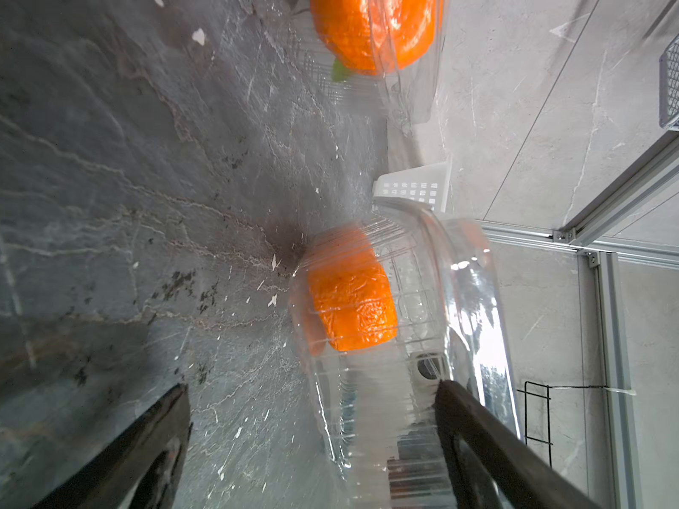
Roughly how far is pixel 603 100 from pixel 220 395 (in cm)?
55.2

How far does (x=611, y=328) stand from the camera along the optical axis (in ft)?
2.00

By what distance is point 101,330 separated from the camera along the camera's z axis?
0.254ft

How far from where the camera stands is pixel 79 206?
67 mm

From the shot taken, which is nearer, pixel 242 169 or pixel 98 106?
pixel 98 106

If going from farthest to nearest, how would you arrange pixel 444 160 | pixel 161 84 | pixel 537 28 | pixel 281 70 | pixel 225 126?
pixel 444 160
pixel 537 28
pixel 281 70
pixel 225 126
pixel 161 84

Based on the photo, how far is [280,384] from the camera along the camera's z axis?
21.4 centimetres

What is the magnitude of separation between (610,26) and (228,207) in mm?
458

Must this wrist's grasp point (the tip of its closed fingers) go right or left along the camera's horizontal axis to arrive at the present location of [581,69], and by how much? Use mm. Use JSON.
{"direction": "right", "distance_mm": 308}

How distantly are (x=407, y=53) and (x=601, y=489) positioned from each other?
30.02 inches

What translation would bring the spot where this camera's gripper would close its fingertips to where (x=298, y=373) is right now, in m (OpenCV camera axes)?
(-0.029, 0.050, 0.153)

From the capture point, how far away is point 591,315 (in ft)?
2.12

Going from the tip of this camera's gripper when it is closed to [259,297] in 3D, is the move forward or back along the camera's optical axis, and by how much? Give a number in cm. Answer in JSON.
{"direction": "forward", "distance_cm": 6.6}

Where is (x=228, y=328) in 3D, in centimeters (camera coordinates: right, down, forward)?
(-5.5, 3.4, 13.7)

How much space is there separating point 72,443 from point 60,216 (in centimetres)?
5.9

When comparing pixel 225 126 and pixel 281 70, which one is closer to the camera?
pixel 225 126

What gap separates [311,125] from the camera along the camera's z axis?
194mm

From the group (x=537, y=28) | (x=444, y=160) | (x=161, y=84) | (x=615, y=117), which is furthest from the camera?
(x=444, y=160)

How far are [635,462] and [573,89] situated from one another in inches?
22.82

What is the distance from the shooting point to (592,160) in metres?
0.49

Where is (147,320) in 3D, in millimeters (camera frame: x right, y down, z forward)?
(-65, 21, 92)

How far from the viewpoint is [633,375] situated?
59.4 centimetres

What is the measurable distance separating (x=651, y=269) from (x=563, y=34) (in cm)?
56.1

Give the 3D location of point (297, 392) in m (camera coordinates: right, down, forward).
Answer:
(-0.039, 0.114, 0.255)

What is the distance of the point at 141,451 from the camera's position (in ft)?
0.22

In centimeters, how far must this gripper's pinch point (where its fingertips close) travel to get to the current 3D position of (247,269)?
7.5
